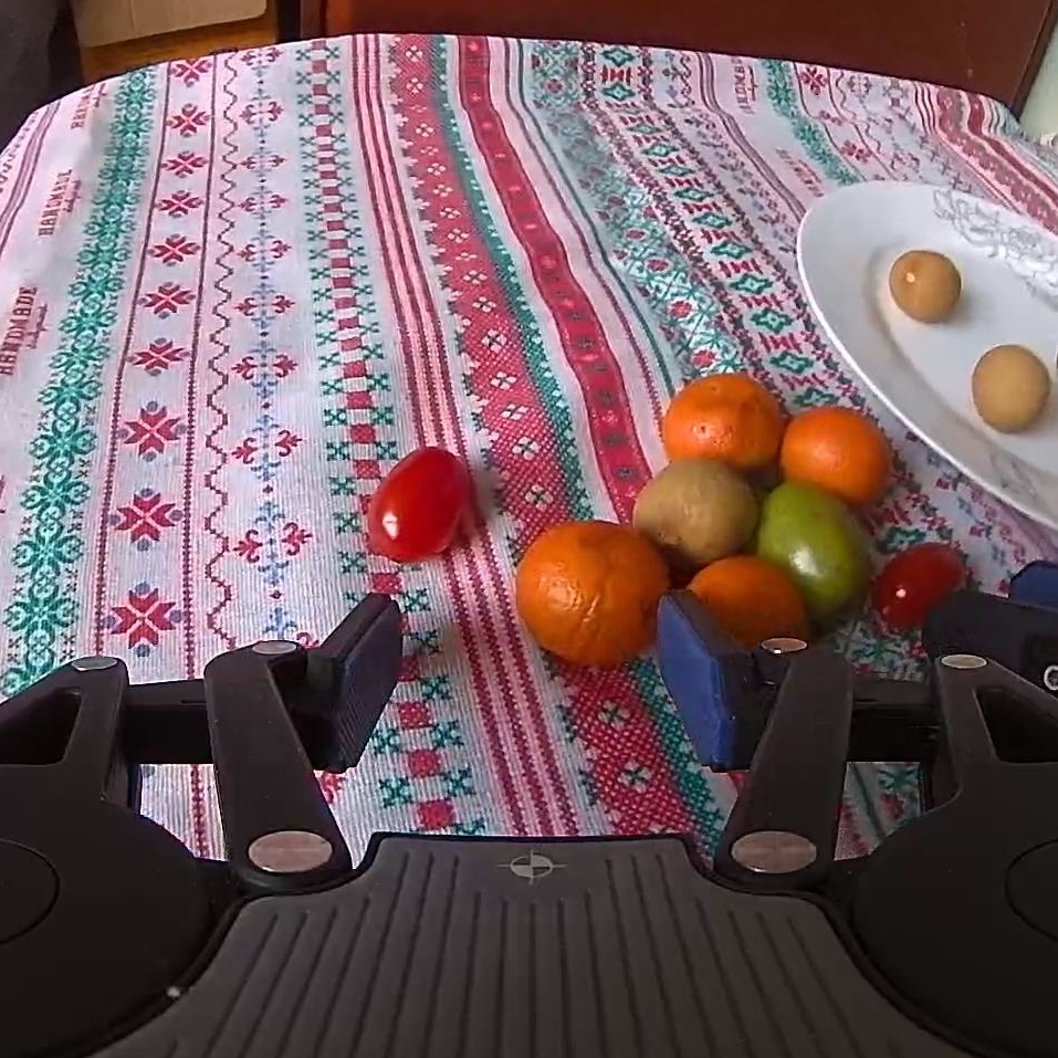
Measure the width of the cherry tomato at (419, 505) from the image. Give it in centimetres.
I'd put it at 2.0cm.
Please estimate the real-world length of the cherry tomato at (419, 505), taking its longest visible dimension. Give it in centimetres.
Probably 2.9cm.
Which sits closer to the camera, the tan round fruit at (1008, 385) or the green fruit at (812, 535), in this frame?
Looks like the green fruit.
